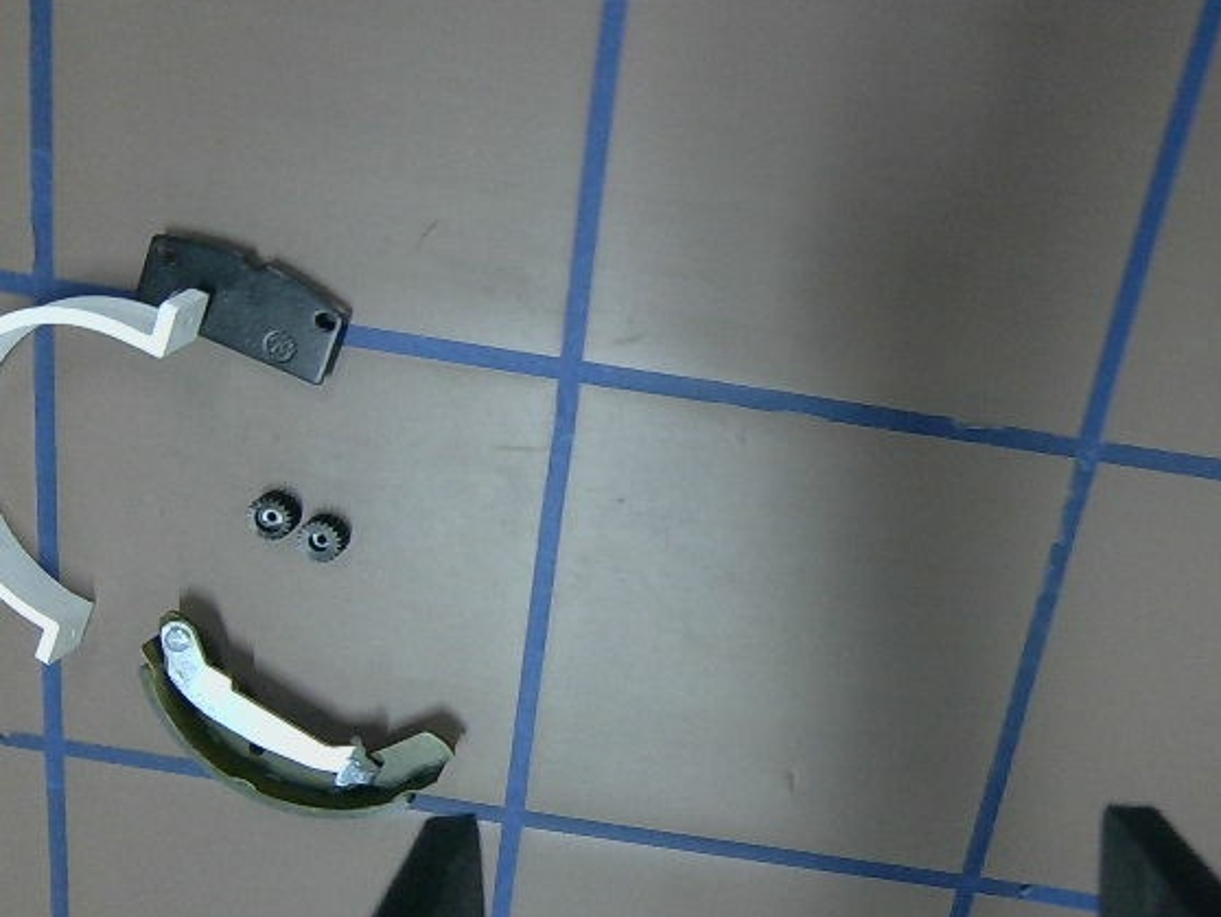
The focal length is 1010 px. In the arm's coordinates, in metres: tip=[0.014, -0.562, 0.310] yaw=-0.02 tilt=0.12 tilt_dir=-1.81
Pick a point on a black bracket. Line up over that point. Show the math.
Black bracket: at (278, 320)
Going straight down, the gripper lands at: (755, 434)
Gap right in the picture ≈ -0.211 m
Gap up in the picture ≈ 0.058 m
Picture right, in the arm's axes = (cos(yaw), sin(yaw)) = (cos(-0.02), sin(-0.02)) = (1.000, -0.020)
Picture up, in the arm's axes = (-sin(yaw), cos(yaw)) = (0.020, 1.000)
Move = gap right × picture right + gap up × picture up = -0.211 × (1.000, -0.020) + 0.058 × (0.020, 1.000) = (-0.210, 0.062) m
New position = tip + move = (0.014, -0.562) + (-0.210, 0.062) = (-0.196, -0.500) m
Distance to move = √((-0.210)² + 0.062²) = 0.219 m
Already lined up (within 0.02 m)? 0.219 ≥ 0.02, so no
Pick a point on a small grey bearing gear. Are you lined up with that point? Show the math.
Small grey bearing gear: at (274, 513)
Going straight down, the gripper lands at: (755, 434)
Gap right in the picture ≈ -0.227 m
Gap up in the picture ≈ -0.033 m
Picture right, in the arm's axes = (cos(yaw), sin(yaw)) = (cos(-0.02), sin(-0.02)) = (1.000, -0.020)
Picture up, in the arm's axes = (-sin(yaw), cos(yaw)) = (0.020, 1.000)
Move = gap right × picture right + gap up × picture up = -0.227 × (1.000, -0.020) + (-0.033) × (0.020, 1.000) = (-0.228, -0.028) m
New position = tip + move = (0.014, -0.562) + (-0.228, -0.028) = (-0.214, -0.590) m
Distance to move = √((-0.228)² + (-0.028)²) = 0.230 m
Lined up (within 0.02 m)? 0.230 ≥ 0.02, so no
